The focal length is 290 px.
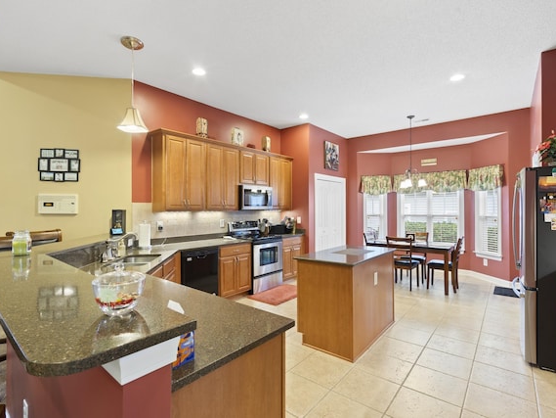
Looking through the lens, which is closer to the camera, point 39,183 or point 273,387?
point 273,387

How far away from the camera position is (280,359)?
4.01 ft

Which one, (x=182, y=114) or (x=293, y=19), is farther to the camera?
(x=182, y=114)

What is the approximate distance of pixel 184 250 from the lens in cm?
356

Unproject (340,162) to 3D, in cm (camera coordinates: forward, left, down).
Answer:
(676, -143, -108)

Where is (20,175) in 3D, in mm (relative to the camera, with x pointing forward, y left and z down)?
(3282, 2977, -383)

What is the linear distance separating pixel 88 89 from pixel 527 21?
464cm

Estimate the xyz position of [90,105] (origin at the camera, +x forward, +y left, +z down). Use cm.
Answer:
(356, 234, -129)

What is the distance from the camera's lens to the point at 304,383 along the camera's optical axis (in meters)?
2.39

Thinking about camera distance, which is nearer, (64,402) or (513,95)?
(64,402)

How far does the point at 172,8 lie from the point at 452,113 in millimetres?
4765

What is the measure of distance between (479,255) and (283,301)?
4219 millimetres

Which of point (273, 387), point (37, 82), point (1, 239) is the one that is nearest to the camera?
point (273, 387)

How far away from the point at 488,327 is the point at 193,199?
4.05m

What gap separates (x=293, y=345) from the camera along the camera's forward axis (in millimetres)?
3003

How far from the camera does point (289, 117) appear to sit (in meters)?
5.40

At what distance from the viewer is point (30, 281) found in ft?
4.04

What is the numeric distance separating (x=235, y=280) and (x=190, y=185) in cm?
155

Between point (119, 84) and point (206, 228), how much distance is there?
7.70ft

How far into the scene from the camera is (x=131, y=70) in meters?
3.46

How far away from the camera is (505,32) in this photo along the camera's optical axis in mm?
2790

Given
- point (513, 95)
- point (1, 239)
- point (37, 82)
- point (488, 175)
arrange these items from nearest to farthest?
point (1, 239), point (37, 82), point (513, 95), point (488, 175)

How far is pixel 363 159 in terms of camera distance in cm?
699
